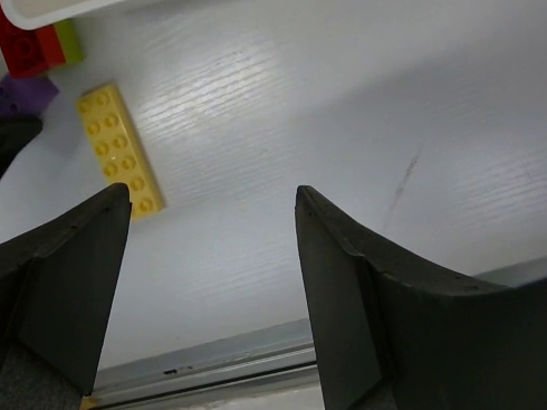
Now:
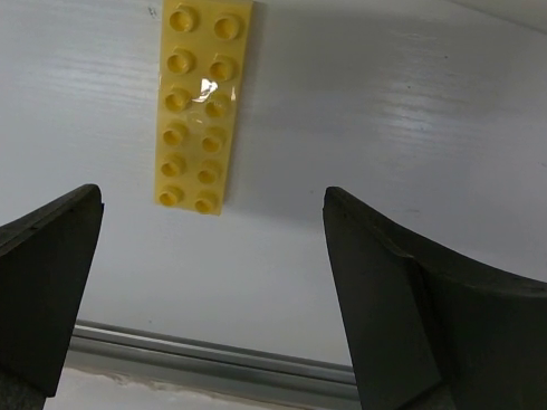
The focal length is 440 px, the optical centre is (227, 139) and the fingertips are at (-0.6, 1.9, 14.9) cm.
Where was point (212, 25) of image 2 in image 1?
[95, 102]
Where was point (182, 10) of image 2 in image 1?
[81, 102]
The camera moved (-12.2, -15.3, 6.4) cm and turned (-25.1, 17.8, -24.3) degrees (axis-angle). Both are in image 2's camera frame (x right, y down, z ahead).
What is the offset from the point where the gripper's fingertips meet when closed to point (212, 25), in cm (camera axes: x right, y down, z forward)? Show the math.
Match in image 1: (95, 102)
Lens distortion: small
With the camera's turn undone = (95, 102) rotated by (25.1, -17.8, 24.3) degrees = (-29, -249)
Parallax in y = -249 - 25 = -274 px
Pixels from centre = -249 - 139 = -388 px
Depth = (focal length * move down - pixels from centre * move ahead) / parallax = (440 * (-15.3) - (-388) * 6.4) / (-274) = (-6732 - (-2483.2)) / (-274) = -4248.8 / (-274) = 15.5 cm
Right of the camera = (x - centre x) * depth / focal length = (212 - 227) * 15.5 / 440 = -0.5 cm
Down from the camera = (y - centre y) * depth / focal length = (25 - 139) * 15.5 / 440 = -4.0 cm
From the fingertips = (right, down, depth) - fingertips = (-0.5, -4.0, 15.5) - (-0.6, 1.9, 14.9) = (0.1, -5.9, 0.6) cm
Between the fingers? no
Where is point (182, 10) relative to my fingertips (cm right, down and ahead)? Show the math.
Match in image 1: (81, 102)
Lens distortion: small
With the camera's turn undone = (81, 102) rotated by (25.1, -17.8, 24.3) degrees = (-51, -262)
Parallax in y = -262 - 10 = -272 px
Pixels from centre = -262 - 139 = -401 px
Depth = (focal length * move down - pixels from centre * move ahead) / parallax = (440 * (-15.3) - (-401) * 6.4) / (-272) = (-6732 - (-2566.4)) / (-272) = -4165.6 / (-272) = 15.3 cm
Right of the camera = (x - centre x) * depth / focal length = (182 - 227) * 15.3 / 440 = -1.6 cm
Down from the camera = (y - centre y) * depth / focal length = (10 - 139) * 15.3 / 440 = -4.5 cm
From the fingertips = (right, down, depth) - fingertips = (-1.6, -4.5, 15.3) - (-0.6, 1.9, 14.9) = (-1.0, -6.4, 0.4) cm
Between the fingers? no
